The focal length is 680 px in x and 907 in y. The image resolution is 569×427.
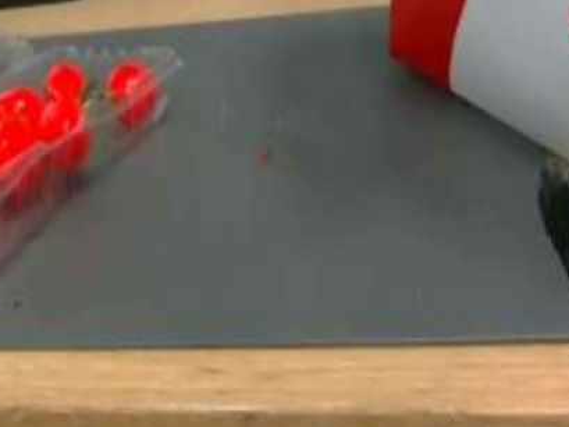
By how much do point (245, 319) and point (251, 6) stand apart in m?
0.420

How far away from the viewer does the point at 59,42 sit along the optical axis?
1.899 feet

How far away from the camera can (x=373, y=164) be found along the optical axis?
326mm

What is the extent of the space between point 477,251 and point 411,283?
31 millimetres

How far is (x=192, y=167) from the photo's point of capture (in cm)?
33.6

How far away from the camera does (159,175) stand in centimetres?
32.9

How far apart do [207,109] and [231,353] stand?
0.655 ft

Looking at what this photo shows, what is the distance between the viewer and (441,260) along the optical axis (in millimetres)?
256

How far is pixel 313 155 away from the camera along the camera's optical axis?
33.9 cm

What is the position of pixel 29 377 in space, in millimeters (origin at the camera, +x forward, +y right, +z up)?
(217, -84, -41)

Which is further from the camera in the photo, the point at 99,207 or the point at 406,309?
the point at 99,207

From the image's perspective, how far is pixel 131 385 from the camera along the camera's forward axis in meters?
0.211

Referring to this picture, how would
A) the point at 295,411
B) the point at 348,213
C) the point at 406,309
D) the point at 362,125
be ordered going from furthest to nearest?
the point at 362,125
the point at 348,213
the point at 406,309
the point at 295,411

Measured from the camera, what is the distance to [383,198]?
29.9 cm

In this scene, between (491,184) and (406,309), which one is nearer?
(406,309)

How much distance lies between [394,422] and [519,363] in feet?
0.137

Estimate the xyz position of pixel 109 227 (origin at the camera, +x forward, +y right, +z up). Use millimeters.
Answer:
(290, -77, -5)

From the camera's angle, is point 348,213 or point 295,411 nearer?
point 295,411

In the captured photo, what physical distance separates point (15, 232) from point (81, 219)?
0.031m

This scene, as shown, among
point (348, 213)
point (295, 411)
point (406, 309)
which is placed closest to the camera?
point (295, 411)

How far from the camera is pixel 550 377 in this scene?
204 mm

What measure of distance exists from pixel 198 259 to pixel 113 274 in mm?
34

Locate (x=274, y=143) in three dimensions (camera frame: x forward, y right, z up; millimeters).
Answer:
(352, -6, 27)
